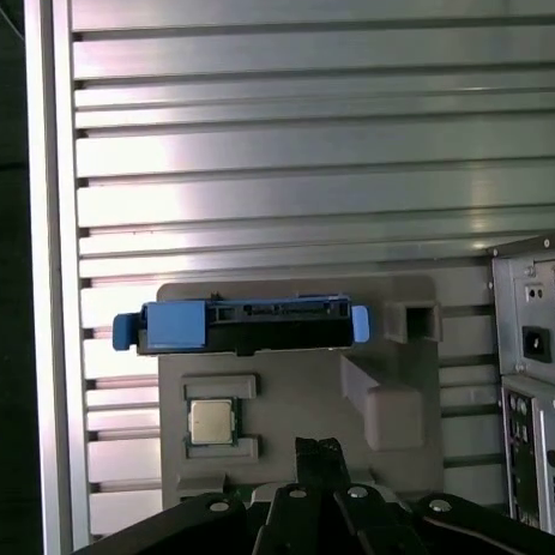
Would the small silver chip make it through a 2 cm-wide passage?
=> No.
